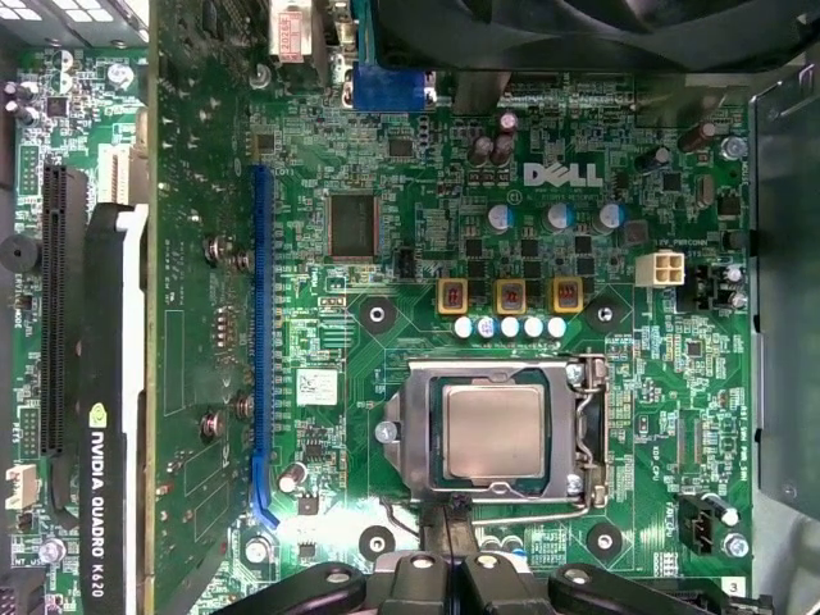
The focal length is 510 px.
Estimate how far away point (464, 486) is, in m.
0.160
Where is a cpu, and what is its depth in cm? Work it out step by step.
Location: (495, 432)
Opposite edges: (445, 434), (543, 434)
Apparent size = 543 - 445 = 98 px
Physical size ≈ 3.1 cm
Distance from the camera = focal length × physical size / apparent size = 510 × 3.1 / 98 = 16.1 cm
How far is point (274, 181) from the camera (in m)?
0.167
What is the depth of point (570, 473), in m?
0.164
